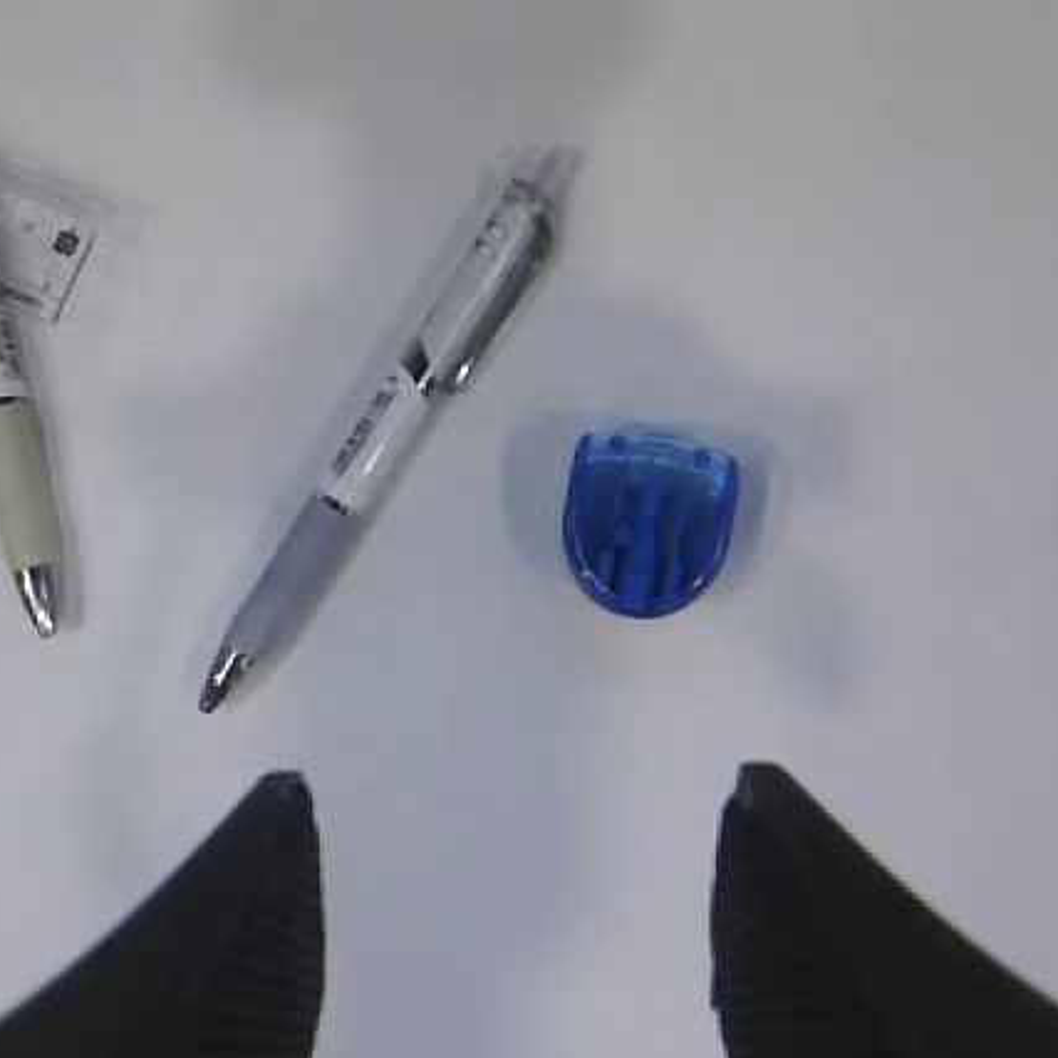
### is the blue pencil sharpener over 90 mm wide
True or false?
false

